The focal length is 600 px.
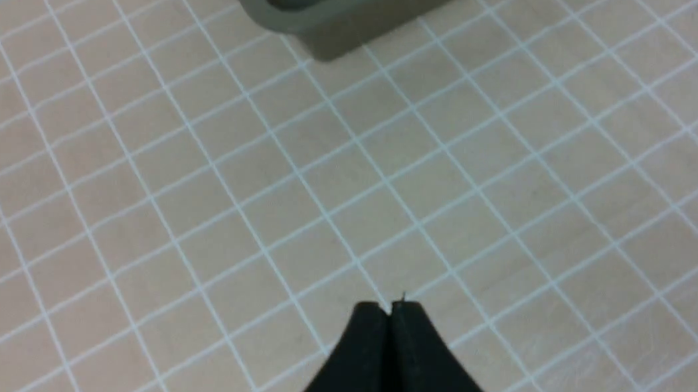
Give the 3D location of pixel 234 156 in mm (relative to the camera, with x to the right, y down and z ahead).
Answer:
(-81, -28, 431)

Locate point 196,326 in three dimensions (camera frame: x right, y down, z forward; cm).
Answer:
(-9.8, 8.3, 39.0)

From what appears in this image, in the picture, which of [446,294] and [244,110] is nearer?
[446,294]

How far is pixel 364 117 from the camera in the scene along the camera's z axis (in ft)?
1.405

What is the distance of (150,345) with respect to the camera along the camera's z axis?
389 millimetres

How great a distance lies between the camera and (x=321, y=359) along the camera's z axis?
0.372 metres

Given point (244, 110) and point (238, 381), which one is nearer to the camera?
point (238, 381)

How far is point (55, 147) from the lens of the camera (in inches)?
17.81

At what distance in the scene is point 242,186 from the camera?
42.1 cm

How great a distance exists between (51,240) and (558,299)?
0.341 m

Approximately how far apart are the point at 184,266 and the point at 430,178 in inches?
6.88

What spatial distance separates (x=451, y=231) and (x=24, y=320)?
0.941 feet

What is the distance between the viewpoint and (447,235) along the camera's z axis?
1.278 feet

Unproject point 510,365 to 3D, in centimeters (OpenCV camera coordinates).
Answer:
(9.7, 10.2, 35.6)

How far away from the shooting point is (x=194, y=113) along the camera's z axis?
44.8cm

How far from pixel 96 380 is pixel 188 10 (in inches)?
11.15

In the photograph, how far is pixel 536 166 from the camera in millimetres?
399

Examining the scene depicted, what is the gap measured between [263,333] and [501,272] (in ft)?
0.508

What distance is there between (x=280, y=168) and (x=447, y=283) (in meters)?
0.141

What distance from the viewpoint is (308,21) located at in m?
0.357
